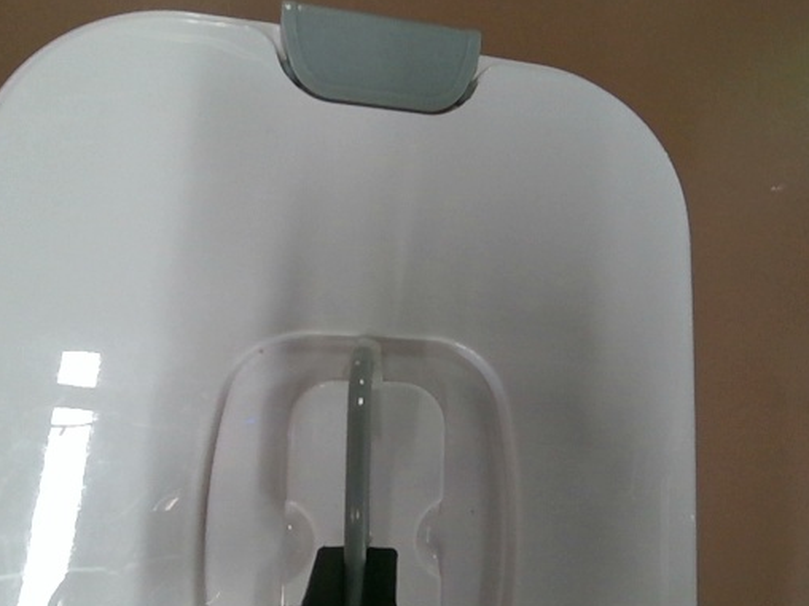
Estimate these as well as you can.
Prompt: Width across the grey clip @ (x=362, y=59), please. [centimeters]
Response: Something like 2.7 cm.

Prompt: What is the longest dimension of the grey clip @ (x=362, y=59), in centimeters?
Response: I'd say 5.8 cm.

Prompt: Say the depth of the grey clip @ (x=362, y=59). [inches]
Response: Roughly 7.5 in from the viewpoint.

